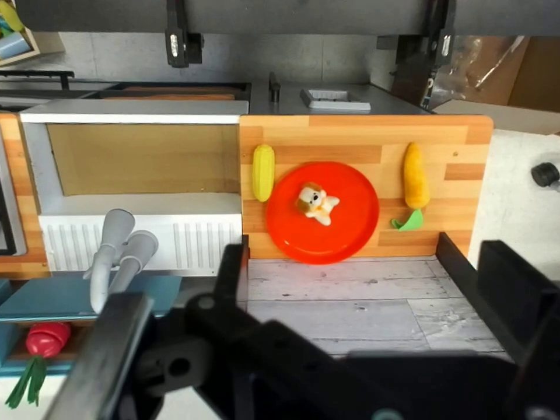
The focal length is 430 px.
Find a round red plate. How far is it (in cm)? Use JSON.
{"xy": [346, 230], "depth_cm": 68.0}
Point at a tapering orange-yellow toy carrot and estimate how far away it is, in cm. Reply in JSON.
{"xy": [415, 177], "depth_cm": 63.8}
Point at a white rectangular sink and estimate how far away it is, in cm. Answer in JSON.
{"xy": [133, 118], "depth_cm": 66.0}
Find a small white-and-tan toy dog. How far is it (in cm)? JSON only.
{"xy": [317, 203], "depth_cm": 62.3}
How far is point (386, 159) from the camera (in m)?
0.66
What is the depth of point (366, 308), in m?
0.59
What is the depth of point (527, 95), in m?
1.10
